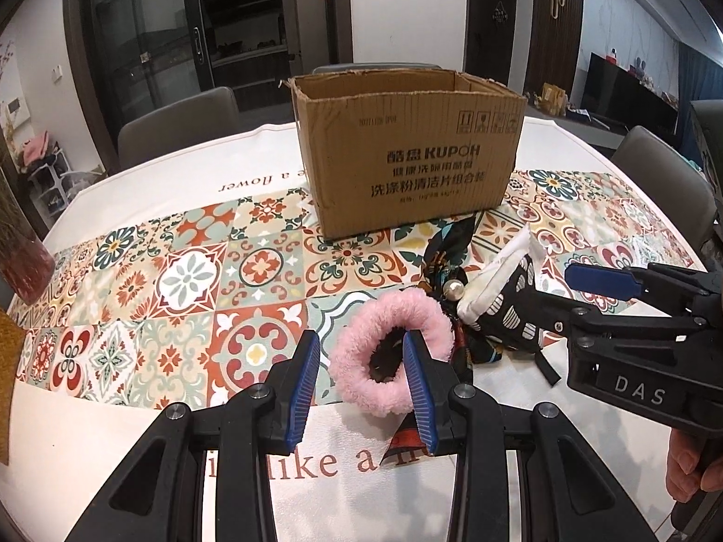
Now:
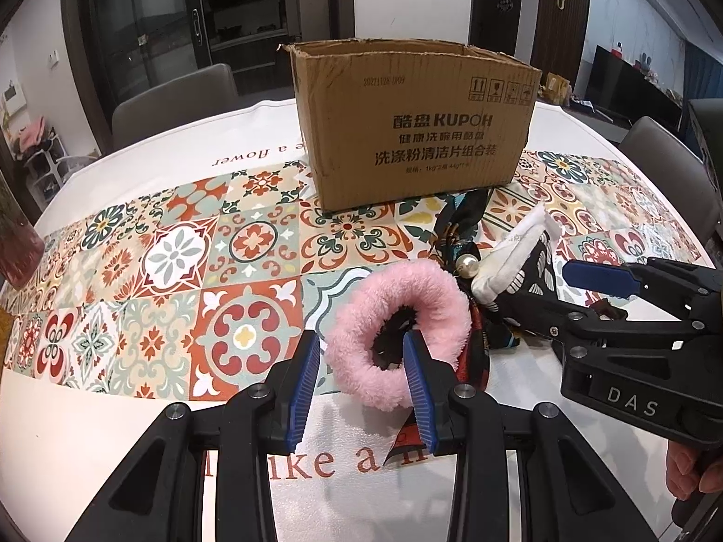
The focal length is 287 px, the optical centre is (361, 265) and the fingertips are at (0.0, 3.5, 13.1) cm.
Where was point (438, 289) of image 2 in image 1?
[424, 314]
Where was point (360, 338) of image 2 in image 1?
[358, 356]
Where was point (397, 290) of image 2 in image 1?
[388, 315]
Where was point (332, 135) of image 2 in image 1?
[331, 172]
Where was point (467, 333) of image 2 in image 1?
[450, 350]
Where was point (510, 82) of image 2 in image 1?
[496, 112]
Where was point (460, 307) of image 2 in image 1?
[444, 329]
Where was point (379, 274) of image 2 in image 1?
[373, 301]
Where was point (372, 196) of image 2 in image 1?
[369, 224]
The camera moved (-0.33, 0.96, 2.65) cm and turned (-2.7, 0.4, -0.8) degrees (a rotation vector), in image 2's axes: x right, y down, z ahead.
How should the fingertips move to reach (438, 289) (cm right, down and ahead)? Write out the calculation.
In image 1: (424, 314)
Lens distortion: small
With the camera's turn undone = (424, 314) rotated by (2.7, -0.4, 0.8) degrees = (421, 301)
Shift in x = 421 - 438 = -17 px
Pixels from centre = 421 - 361 = 60 px
Depth = (focal length * move right - pixels from centre * move ahead) / shift = (287 * (-0.33) - 60 * 2.65) / (-17) = (-94.71 - 159) / (-17) = -253.71 / (-17) = 14.9 cm
Right of the camera = (x - centre x) * depth / focal length = (438 - 361) * 14.9 / 287 = 4.0 cm
Down from the camera = (y - centre y) * depth / focal length = (289 - 265) * 14.9 / 287 = 1.2 cm
From the fingertips = (right, down, depth) - fingertips = (4.0, 1.2, 14.9) - (0.0, 3.5, 13.1) = (4.0, -2.3, 1.8) cm
Is that point where the fingertips would close? no
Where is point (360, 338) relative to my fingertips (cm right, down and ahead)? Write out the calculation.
In image 1: (358, 356)
Lens distortion: small
With the camera's turn undone = (358, 356) rotated by (2.7, -0.4, 0.8) degrees = (355, 341)
Shift in x = 355 - 360 = -5 px, too small to triangulate
Depth by eye: about 13.9 cm
Right of the camera = (x - centre x) * depth / focal length = (360 - 361) * 13.9 / 287 = 0.0 cm
Down from the camera = (y - centre y) * depth / focal length = (338 - 265) * 13.9 / 287 = 3.5 cm
From the fingertips = (right, down, depth) - fingertips = (0.0, 3.5, 13.9) - (0.0, 3.5, 13.1) = (0.0, 0.0, 0.8) cm
Is that point where the fingertips would close? maybe
